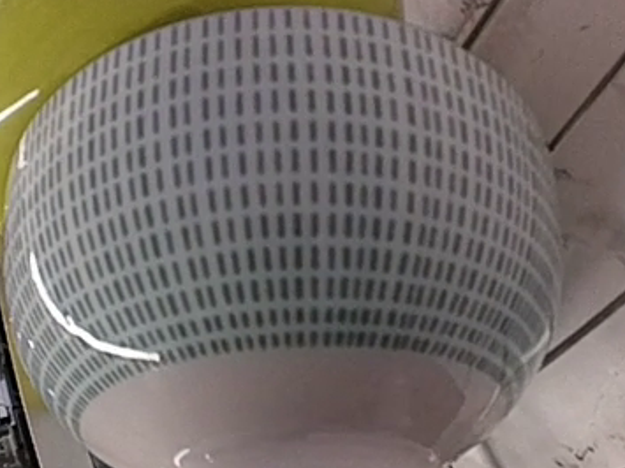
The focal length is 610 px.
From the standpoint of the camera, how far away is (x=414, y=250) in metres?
0.075

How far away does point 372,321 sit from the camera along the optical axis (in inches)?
2.91

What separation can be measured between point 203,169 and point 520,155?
0.047m

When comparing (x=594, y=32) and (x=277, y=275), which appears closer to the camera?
(x=277, y=275)

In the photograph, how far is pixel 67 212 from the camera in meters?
0.080

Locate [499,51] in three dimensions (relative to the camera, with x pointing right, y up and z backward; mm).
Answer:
(47, 47, -146)

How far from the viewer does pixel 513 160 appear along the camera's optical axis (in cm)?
8.6

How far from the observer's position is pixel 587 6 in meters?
0.122

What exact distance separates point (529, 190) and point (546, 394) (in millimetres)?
80

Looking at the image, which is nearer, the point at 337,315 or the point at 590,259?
the point at 337,315

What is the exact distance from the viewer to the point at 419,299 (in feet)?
0.247

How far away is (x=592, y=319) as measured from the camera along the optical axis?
0.132 meters

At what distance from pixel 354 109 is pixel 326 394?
0.036m

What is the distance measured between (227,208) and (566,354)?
10.3 centimetres

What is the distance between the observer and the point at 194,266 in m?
0.073

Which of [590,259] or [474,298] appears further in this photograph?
[590,259]

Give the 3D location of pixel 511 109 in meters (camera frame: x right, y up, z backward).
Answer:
(0.031, 0.020, -0.090)

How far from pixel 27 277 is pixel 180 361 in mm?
31

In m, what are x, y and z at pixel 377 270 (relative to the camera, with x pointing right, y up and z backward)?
(0.008, -0.004, -0.074)

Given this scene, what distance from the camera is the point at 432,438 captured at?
0.081 metres

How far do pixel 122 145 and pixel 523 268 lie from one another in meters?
0.058
